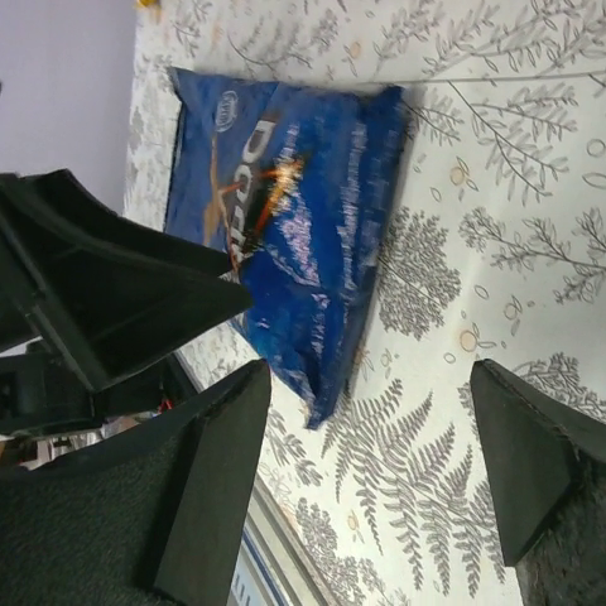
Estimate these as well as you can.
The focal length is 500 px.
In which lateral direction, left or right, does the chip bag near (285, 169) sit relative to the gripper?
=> Should be left.
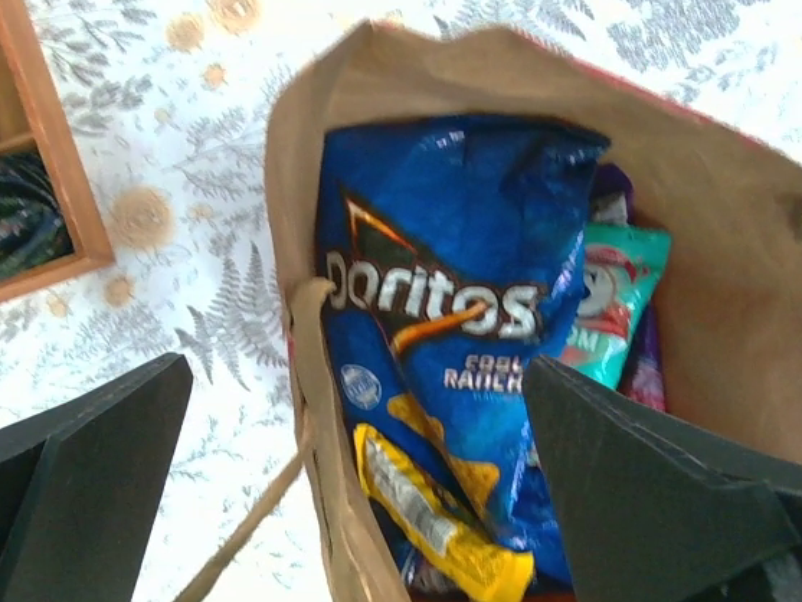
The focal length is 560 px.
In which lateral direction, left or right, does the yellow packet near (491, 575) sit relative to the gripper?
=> Should be right.
